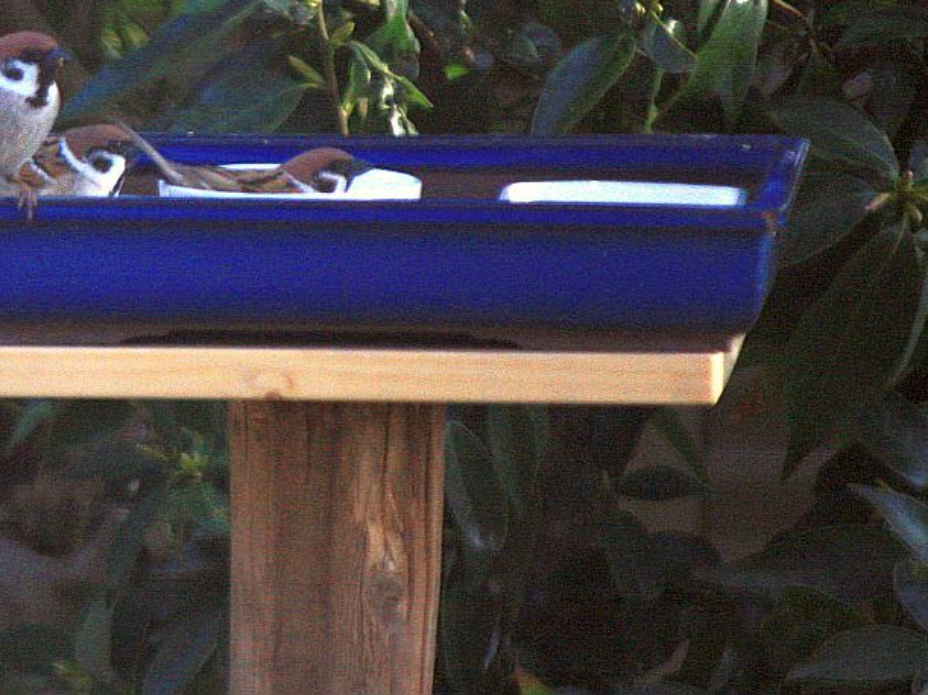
In the real world, how wide is the green leaf near (852, 336)? (in m)
~0.06 m

Looking at this picture, how long is the green leaf near (852, 336)? (in m)
~0.14 m

i need the depth for the green leaf near (852, 336)
(in m)
~1.68 m

